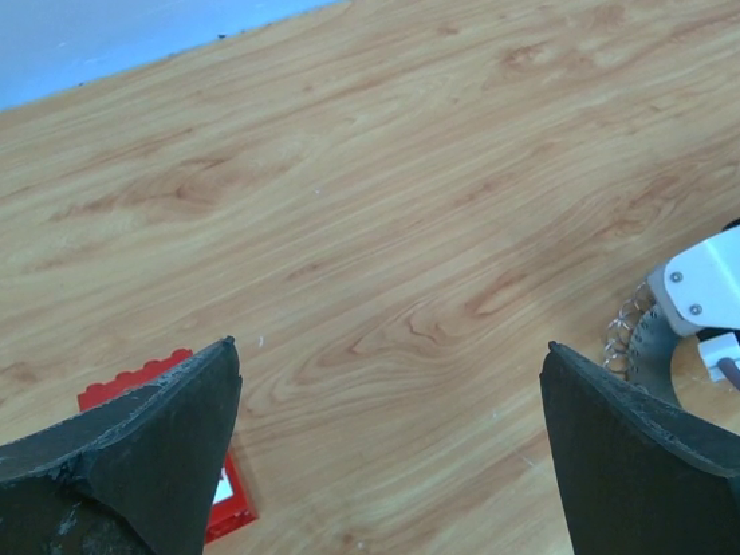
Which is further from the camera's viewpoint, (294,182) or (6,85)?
(6,85)

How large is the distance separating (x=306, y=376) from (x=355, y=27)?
0.346 metres

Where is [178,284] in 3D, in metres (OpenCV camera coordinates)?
(-0.127, 0.005, 0.391)

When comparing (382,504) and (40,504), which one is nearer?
(40,504)

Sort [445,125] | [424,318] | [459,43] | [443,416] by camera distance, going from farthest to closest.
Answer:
[459,43], [445,125], [424,318], [443,416]

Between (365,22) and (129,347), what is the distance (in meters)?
0.364

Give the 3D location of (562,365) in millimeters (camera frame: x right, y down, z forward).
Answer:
(45, 20, 132)

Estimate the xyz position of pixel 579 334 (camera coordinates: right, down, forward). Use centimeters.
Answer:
(13.6, 3.7, 36.7)

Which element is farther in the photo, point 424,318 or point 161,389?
point 424,318

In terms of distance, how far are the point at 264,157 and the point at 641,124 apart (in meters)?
0.308

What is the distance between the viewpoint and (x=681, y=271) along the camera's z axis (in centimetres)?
30.1

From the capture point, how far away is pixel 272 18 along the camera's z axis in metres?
0.564

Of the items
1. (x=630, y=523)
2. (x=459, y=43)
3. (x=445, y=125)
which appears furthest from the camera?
(x=459, y=43)

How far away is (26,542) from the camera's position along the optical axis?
6.4cm

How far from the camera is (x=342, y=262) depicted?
400 millimetres

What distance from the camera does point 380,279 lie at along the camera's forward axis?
39.2cm

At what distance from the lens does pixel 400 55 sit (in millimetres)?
517

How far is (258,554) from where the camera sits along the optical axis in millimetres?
302

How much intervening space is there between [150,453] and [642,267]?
0.376 meters

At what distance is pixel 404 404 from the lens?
0.344 meters

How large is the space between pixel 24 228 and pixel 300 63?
0.842ft

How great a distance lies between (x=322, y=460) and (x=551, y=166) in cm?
27.9

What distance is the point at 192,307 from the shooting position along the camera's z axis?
38.3 cm
